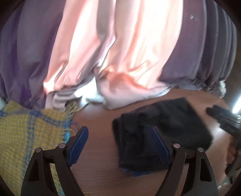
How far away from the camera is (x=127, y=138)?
14.5cm

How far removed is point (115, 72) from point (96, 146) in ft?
0.814

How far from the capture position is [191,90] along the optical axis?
1.673ft

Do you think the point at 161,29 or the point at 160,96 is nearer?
the point at 161,29

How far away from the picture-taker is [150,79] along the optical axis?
40.9cm

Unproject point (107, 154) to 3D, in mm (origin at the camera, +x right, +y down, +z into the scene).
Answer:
(-36, 155, 248)

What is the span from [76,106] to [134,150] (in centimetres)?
32.5

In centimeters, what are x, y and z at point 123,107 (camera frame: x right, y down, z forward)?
(1.7, 2.1, 38.6)

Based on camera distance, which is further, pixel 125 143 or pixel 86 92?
pixel 86 92

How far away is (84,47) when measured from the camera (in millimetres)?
235

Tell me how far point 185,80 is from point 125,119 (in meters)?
0.576

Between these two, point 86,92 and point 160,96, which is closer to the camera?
point 86,92

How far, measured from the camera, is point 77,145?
0.074m

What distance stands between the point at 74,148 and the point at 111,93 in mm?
306

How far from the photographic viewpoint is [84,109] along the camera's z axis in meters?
0.374

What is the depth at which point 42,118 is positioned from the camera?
0.240m

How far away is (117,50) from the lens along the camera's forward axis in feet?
0.704
